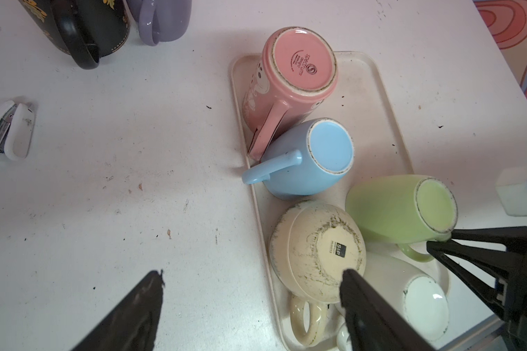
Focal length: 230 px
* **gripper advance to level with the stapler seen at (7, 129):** 17.2 cm
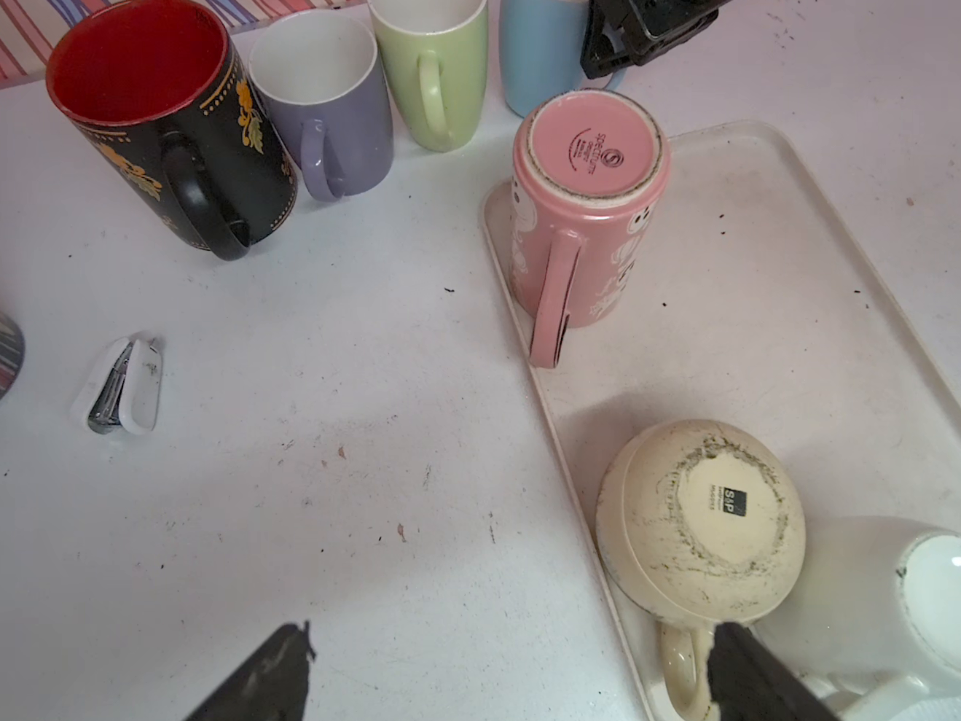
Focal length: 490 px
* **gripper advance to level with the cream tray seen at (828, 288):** 29.4 cm
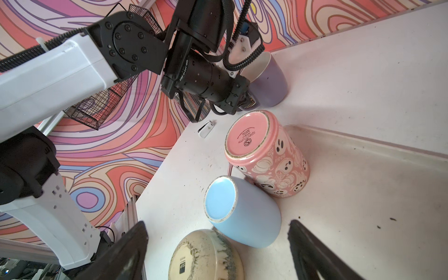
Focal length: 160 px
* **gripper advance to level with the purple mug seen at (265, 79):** 29.1 cm
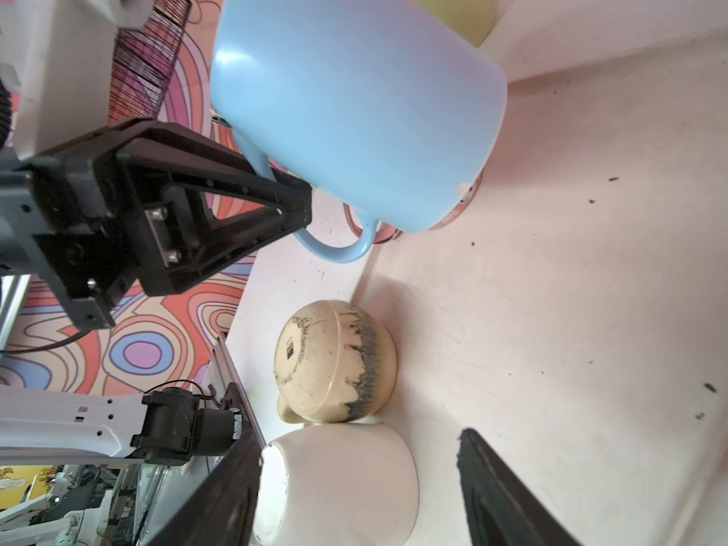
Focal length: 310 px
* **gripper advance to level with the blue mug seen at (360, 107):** 6.3 cm
